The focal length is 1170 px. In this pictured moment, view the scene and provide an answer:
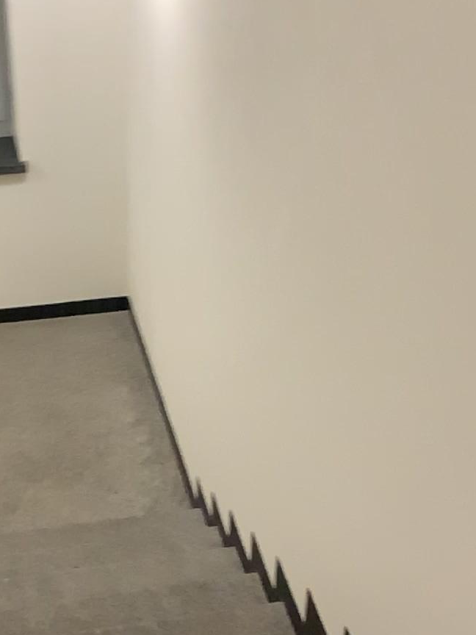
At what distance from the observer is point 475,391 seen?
2214 mm

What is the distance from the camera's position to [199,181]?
168 inches

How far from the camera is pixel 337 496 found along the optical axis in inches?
122

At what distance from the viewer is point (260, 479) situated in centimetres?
388

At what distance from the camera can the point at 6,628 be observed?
3732mm

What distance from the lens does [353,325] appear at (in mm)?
2838

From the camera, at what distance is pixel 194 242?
4463mm

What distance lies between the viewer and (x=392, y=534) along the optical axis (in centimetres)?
273

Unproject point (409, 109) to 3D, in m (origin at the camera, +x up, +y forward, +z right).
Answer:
(0.41, 2.36, 0.34)

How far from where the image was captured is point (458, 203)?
7.17 feet

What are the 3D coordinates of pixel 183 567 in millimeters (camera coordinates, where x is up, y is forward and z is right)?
(-901, 4240, -199)
